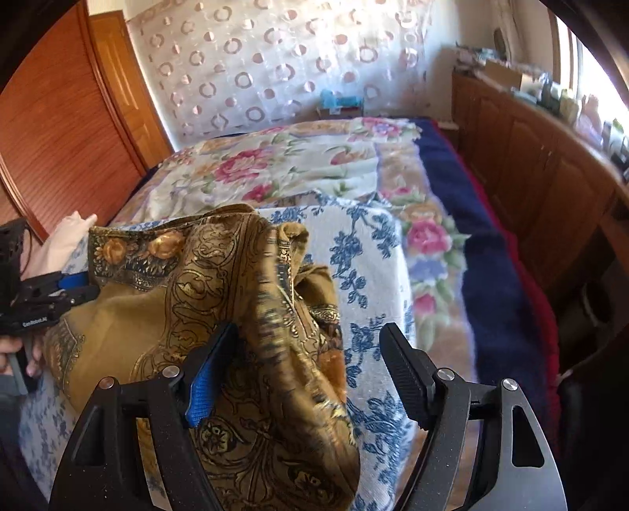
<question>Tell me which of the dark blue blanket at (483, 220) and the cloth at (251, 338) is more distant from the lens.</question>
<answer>Checking the dark blue blanket at (483, 220) against the cloth at (251, 338), the farther from the camera turns out to be the dark blue blanket.</answer>
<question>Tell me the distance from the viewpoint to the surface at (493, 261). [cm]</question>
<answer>The surface at (493, 261) has a depth from the camera of 42.2 cm.</answer>
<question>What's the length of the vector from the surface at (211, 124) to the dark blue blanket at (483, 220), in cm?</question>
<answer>Taking depth into account, the surface at (211, 124) and the dark blue blanket at (483, 220) are 205.9 cm apart.</answer>
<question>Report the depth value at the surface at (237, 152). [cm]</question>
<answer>From the viewpoint of this photo, the surface at (237, 152) is 104.0 cm away.</answer>
